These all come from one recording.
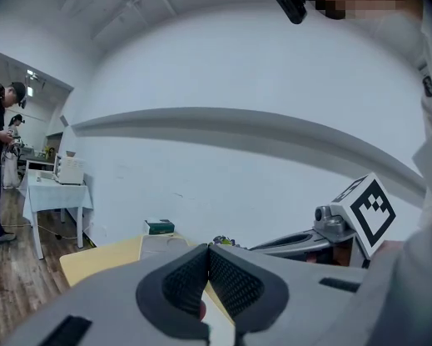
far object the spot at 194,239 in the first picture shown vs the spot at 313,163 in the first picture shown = spot at 194,239 in the first picture shown
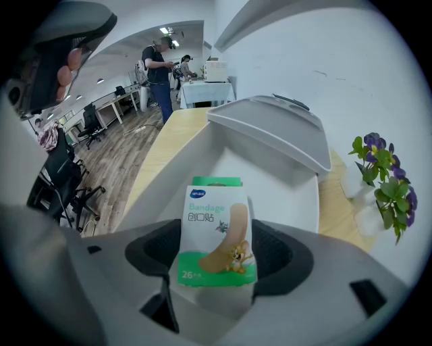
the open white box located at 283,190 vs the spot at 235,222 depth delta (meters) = 0.050
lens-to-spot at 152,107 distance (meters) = 2.783
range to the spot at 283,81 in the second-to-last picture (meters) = 0.515
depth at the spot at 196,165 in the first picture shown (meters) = 0.748
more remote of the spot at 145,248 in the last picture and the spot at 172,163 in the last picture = spot at 172,163 in the last picture
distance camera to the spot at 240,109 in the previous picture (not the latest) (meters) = 0.563
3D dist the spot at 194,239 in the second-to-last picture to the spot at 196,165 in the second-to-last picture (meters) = 0.453
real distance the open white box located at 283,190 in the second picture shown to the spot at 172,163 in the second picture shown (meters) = 0.164
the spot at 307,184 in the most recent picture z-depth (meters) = 0.098
